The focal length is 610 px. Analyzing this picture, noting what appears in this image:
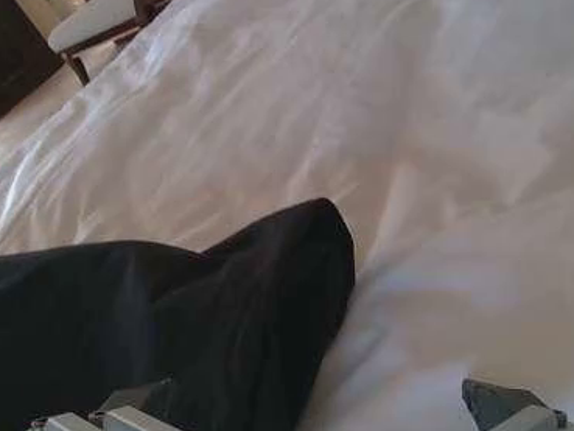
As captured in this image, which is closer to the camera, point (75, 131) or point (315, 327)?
point (315, 327)

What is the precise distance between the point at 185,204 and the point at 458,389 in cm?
30.4

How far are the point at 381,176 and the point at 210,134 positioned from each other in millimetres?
212

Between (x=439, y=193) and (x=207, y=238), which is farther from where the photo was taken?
(x=207, y=238)

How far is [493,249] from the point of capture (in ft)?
0.857

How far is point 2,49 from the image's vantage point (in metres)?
4.846

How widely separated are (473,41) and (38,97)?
4.740m

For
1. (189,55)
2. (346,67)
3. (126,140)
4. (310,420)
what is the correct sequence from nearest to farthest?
(310,420) → (346,67) → (126,140) → (189,55)

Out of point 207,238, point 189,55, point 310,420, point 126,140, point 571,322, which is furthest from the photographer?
point 189,55

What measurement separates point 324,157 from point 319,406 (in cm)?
21.4

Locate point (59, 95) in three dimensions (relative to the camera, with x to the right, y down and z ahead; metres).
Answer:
(-1.597, -0.838, 4.335)

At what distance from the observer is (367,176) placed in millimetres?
387

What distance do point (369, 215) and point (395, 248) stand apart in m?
0.049

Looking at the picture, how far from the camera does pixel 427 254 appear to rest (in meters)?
0.282

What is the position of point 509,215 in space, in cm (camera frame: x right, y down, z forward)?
(10.2, 0.0, 27.9)

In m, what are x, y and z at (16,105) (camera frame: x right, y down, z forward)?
(-2.146, -0.872, 4.881)

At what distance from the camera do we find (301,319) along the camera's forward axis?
26.7 cm

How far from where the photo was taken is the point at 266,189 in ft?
1.439

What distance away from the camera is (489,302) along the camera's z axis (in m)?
0.241

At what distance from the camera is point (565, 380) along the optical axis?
0.201 metres

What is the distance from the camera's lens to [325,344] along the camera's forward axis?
10.64 inches

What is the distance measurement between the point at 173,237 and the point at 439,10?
0.916 feet

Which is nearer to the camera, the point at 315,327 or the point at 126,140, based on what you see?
the point at 315,327
